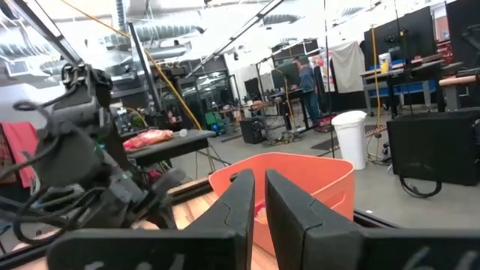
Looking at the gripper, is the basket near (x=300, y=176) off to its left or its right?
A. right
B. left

A. right

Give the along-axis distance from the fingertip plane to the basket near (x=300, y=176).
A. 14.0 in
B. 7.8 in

A. 14.0 in

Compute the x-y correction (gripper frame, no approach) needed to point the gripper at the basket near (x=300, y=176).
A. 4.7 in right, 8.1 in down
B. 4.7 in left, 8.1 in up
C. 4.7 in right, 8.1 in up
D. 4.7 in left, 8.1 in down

A. 4.7 in right, 8.1 in down

